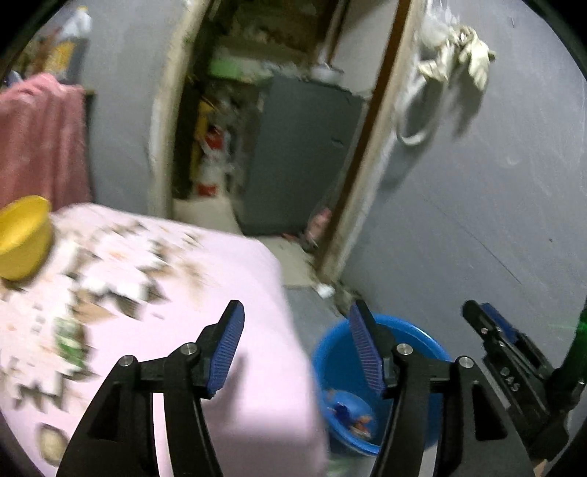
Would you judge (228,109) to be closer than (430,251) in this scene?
No

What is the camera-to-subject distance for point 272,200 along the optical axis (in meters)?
1.130

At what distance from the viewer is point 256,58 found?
52.73 inches

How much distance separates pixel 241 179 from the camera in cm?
117.1

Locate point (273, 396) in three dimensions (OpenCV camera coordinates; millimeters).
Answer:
(-17, 119, 152)

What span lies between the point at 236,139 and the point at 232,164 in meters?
0.173

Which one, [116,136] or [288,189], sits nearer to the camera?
[116,136]

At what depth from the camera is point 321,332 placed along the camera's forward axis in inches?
32.79

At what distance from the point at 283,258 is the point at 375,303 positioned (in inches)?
19.94

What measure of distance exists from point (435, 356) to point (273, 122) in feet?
3.284

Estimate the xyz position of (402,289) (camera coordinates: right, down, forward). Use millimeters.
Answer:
(402, 157, 766)

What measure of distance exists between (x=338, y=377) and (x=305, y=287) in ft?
1.876

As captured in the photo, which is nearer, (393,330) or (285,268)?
(393,330)

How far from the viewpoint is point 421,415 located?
40 mm

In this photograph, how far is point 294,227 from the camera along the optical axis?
1.280 m

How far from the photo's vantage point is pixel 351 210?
868 millimetres

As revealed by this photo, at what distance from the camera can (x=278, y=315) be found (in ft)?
0.741

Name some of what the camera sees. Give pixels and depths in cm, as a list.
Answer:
- bucket (415,330): 37.3 cm
- trash (350,413): 43.7 cm
- pink cover (220,264): 25.1 cm
